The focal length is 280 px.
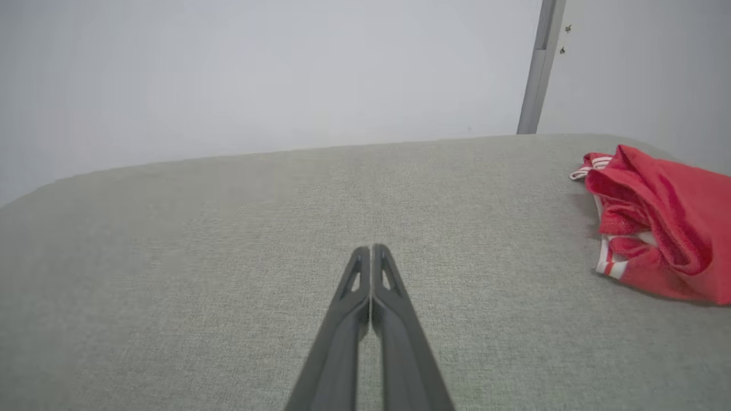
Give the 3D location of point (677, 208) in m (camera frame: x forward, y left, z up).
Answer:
(0.185, -0.212, -0.003)

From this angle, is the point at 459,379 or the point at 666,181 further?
the point at 666,181

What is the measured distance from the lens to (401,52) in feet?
1.78

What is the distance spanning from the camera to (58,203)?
0.41 metres

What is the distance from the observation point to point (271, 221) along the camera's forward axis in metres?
0.29

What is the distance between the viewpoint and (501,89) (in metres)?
0.57

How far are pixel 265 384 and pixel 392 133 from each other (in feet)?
1.80

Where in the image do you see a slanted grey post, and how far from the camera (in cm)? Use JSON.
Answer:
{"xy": [539, 68], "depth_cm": 60.1}

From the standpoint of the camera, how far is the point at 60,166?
2.418 ft

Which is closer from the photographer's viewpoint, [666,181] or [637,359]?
[637,359]

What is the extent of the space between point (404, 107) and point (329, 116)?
16.4cm

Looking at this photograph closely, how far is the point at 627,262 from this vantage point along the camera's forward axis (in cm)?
18.2

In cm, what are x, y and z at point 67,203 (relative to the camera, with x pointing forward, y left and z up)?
(40.3, 44.6, 0.0)

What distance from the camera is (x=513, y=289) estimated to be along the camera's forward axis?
198 mm

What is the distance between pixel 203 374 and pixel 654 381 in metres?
0.27

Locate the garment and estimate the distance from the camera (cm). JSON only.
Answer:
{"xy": [657, 228], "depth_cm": 18.0}

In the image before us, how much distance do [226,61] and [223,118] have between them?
124mm

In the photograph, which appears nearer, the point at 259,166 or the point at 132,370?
the point at 132,370

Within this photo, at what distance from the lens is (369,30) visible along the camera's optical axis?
0.53m
